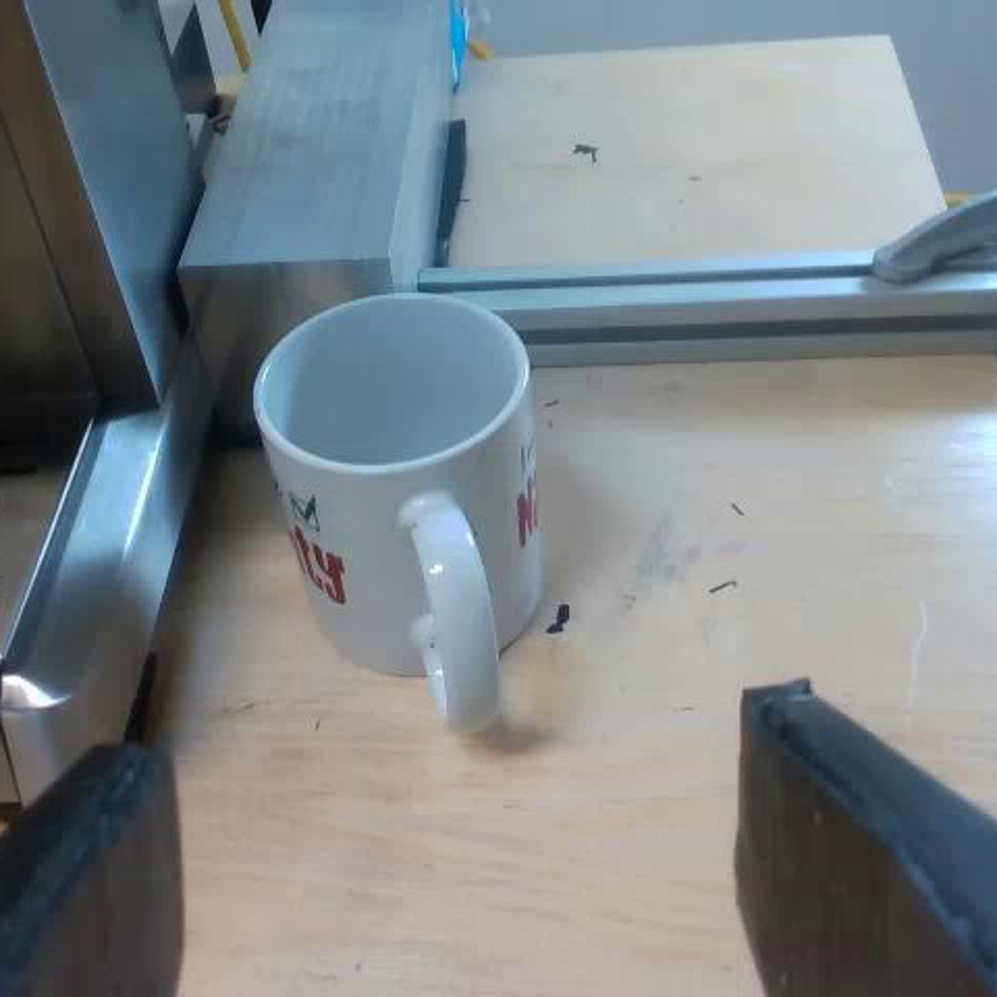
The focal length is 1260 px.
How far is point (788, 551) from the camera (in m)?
0.431
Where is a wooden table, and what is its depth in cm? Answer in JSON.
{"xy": [777, 520], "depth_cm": 44.2}
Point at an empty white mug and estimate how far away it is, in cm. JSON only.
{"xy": [383, 499], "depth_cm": 34.8}
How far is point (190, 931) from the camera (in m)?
0.356
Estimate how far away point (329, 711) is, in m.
0.404
